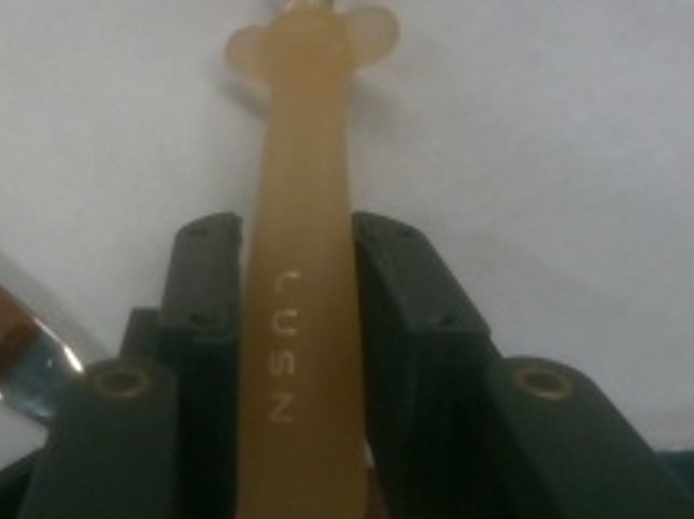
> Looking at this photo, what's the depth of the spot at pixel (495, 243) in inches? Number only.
4.9
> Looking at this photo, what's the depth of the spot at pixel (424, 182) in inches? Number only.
4.8
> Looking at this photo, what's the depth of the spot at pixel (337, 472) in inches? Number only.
3.1
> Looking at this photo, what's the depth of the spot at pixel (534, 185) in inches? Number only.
4.9
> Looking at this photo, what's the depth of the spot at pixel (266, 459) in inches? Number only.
3.1
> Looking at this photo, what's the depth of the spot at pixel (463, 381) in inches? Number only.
2.9
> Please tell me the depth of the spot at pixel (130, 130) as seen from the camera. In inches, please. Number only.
4.5
